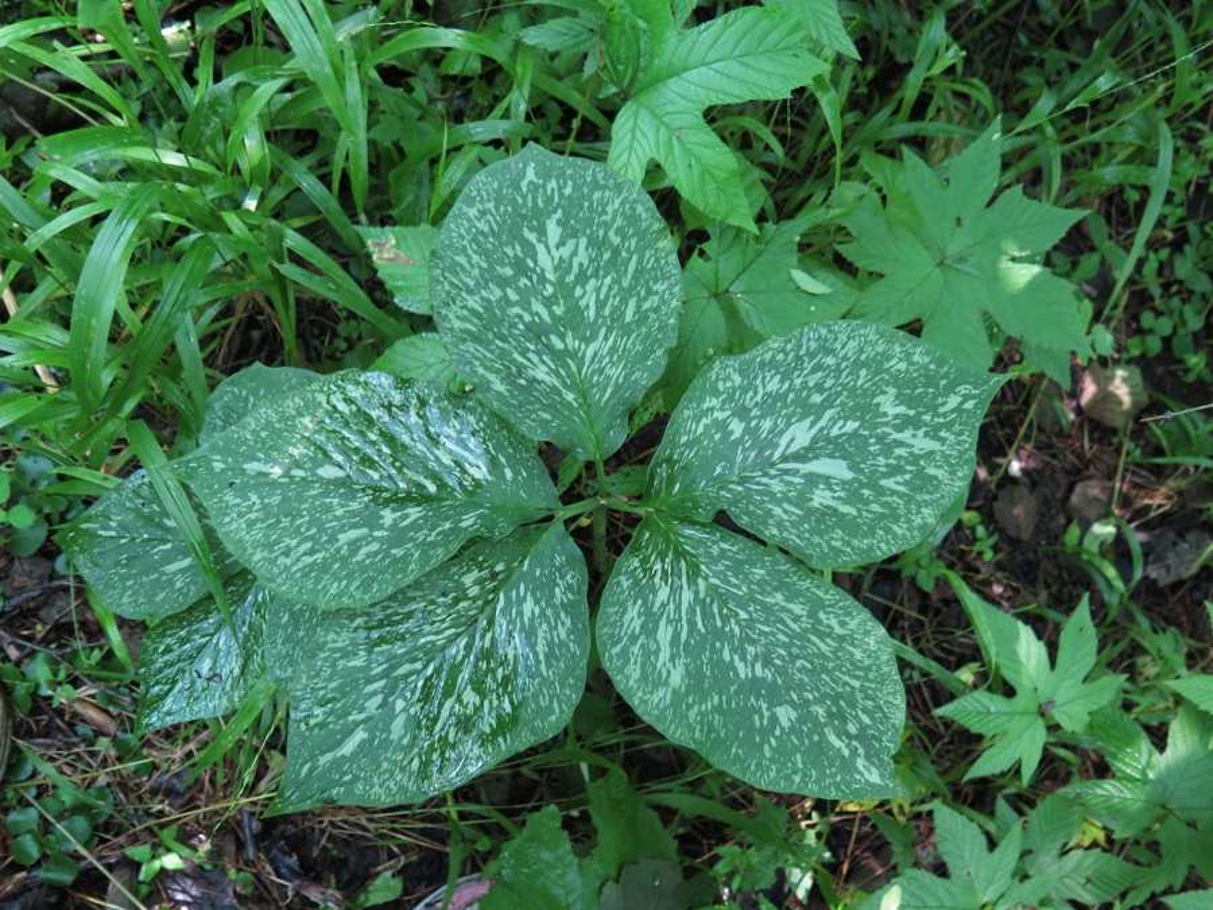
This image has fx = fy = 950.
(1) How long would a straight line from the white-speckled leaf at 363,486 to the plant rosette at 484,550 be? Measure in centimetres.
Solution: Close to 5.2 centimetres.
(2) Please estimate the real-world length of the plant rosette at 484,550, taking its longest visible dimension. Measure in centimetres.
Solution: 32.5 centimetres.
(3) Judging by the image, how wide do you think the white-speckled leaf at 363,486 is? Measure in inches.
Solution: Close to 3.2 inches.
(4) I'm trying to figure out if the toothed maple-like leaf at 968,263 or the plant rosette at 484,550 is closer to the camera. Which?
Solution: Pretty sure it's the plant rosette.
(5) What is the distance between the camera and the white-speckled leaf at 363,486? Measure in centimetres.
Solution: Looks like 34.2 centimetres.
